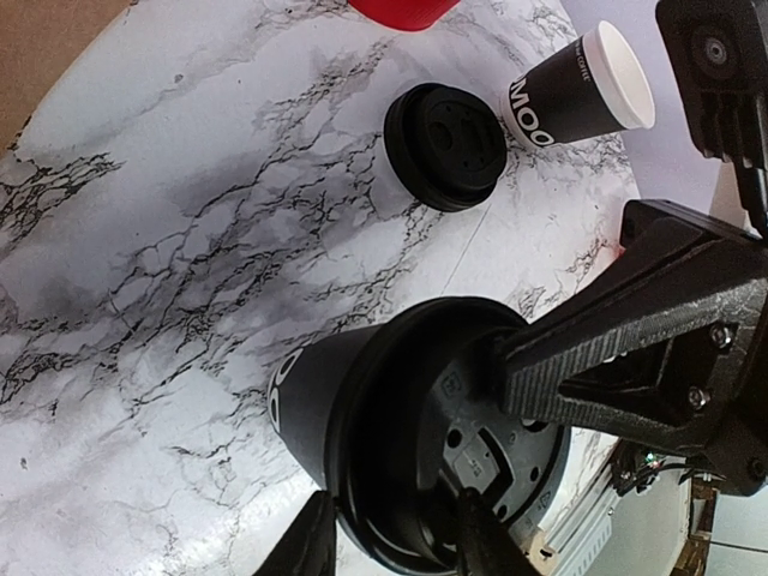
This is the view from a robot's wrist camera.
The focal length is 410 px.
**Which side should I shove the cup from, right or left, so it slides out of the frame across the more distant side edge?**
right

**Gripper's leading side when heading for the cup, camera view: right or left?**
right

